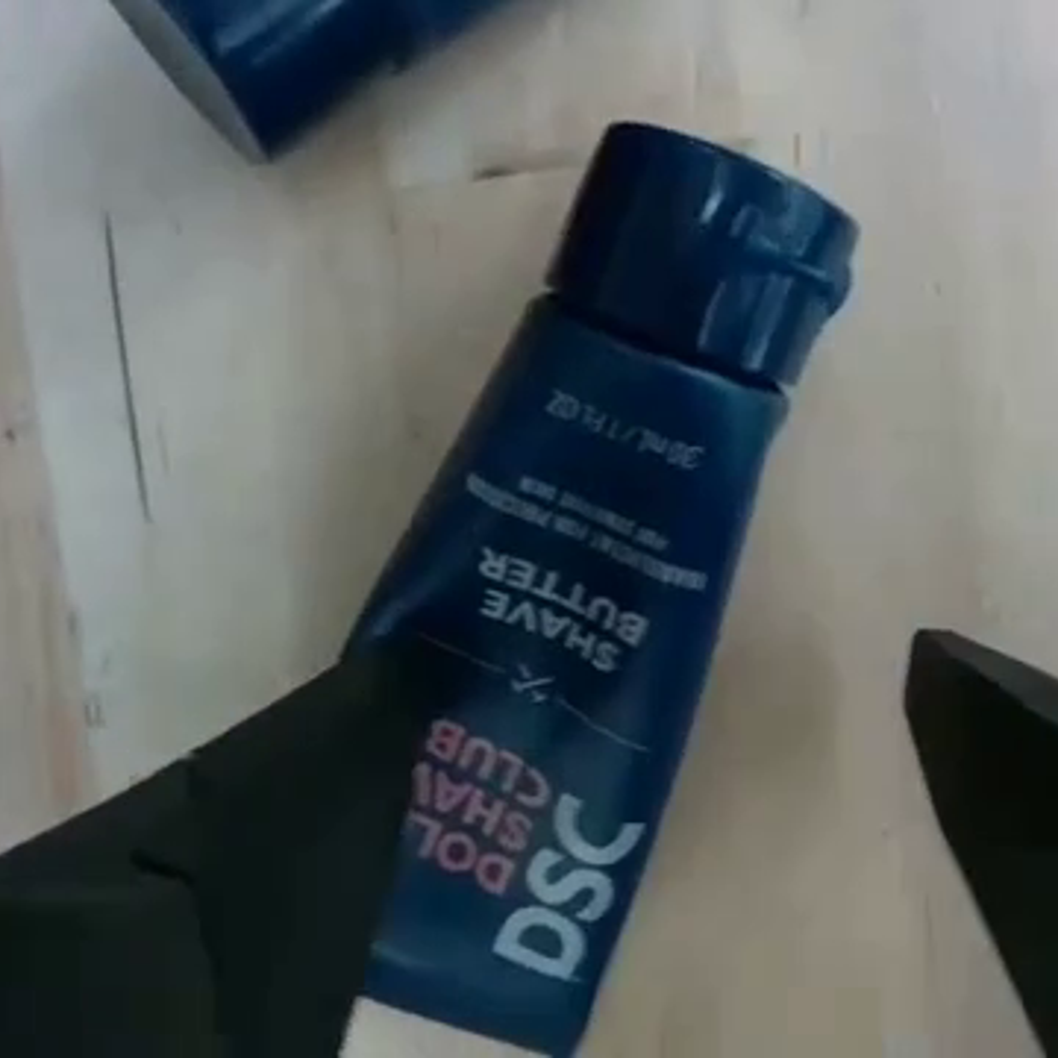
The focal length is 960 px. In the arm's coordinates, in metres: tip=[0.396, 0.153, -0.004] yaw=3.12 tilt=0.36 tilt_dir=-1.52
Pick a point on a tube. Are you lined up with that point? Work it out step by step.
Tube: pixel (574, 630)
Going straight down, the gripper lands at: (686, 686)
Gap right in the picture ≈ -0.011 m
Gap up in the picture ≈ 0.009 m
Picture right, in the arm's axes = (cos(yaw), sin(yaw)) = (cos(3.12), sin(3.12)) = (-1.000, 0.022)
Picture up, in the arm's axes = (-sin(yaw), cos(yaw)) = (-0.022, -1.000)
Move = gap right × picture right + gap up × picture up = -0.011 × (-1.000, 0.022) + 0.009 × (-0.022, -1.000) = (0.011, -0.009) m
New position = tip + move = (0.396, 0.153) + (0.011, -0.009) = (0.407, 0.144) m
Distance to move = √(0.011² + (-0.009)²) = 0.014 m
Lined up (within 0.02 m)? 0.014 < 0.02, so yes
